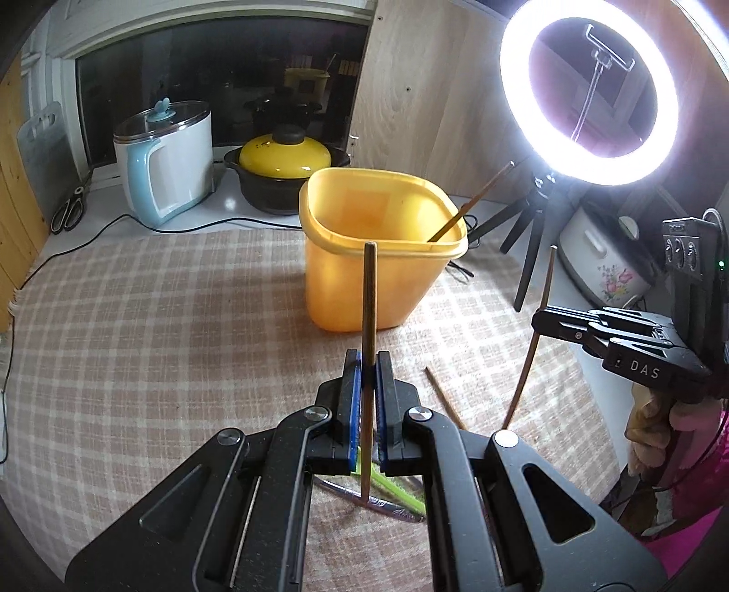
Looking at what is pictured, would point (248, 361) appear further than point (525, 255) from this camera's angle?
No

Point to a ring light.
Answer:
[587, 91]

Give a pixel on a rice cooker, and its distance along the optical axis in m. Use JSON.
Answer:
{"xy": [601, 260], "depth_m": 0.413}

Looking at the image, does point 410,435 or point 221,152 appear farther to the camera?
point 221,152

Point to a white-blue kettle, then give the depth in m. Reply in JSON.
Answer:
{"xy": [168, 164], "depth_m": 0.290}

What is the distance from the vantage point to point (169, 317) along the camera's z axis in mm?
260

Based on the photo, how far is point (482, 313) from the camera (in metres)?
0.37

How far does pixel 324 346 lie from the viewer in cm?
29.0

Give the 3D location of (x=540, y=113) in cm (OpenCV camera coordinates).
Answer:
(20.8, -20.8, 23.8)

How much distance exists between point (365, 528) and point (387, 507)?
0.096 ft

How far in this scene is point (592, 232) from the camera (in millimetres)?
422

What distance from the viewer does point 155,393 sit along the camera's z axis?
0.672ft

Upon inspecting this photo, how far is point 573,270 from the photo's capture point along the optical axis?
48.6 cm

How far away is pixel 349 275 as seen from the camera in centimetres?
22.1

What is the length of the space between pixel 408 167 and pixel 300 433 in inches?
21.11

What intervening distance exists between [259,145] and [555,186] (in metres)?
0.42

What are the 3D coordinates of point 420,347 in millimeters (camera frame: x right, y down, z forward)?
(63, 69, 316)

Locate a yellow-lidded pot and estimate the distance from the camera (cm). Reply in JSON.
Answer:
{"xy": [284, 173], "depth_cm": 34.8}

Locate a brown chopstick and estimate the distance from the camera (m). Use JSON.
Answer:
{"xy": [368, 314], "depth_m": 0.111}

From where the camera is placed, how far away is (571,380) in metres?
0.33

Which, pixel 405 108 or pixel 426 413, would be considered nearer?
pixel 426 413

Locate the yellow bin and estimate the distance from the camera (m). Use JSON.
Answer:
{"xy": [383, 269], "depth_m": 0.219}

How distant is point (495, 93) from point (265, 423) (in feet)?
2.16
